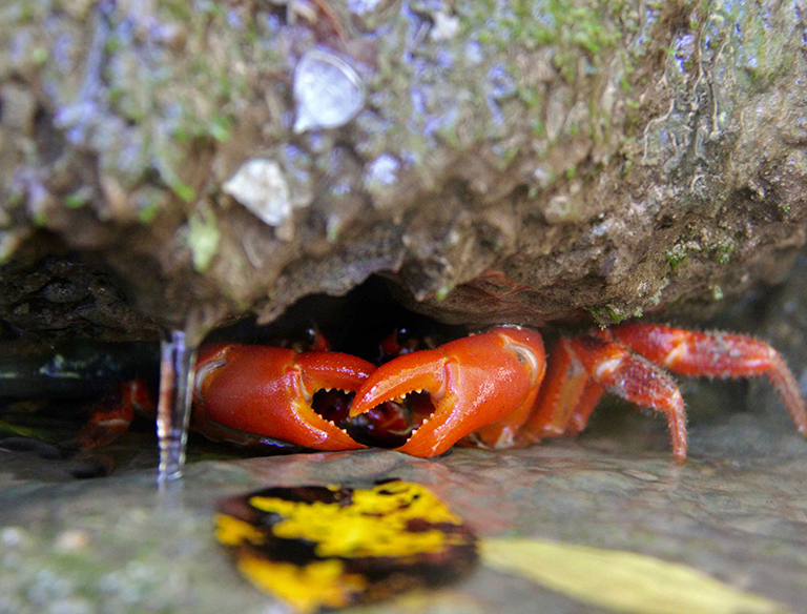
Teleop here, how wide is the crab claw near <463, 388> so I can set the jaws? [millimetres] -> 15 millimetres
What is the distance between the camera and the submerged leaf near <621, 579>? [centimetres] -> 9.0 centimetres
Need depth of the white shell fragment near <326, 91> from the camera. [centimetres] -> 10.3 centimetres
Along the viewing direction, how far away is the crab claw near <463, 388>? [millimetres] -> 135 millimetres
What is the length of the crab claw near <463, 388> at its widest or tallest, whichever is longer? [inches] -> 1.1 inches
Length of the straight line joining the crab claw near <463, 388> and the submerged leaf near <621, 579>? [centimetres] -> 4.8 centimetres
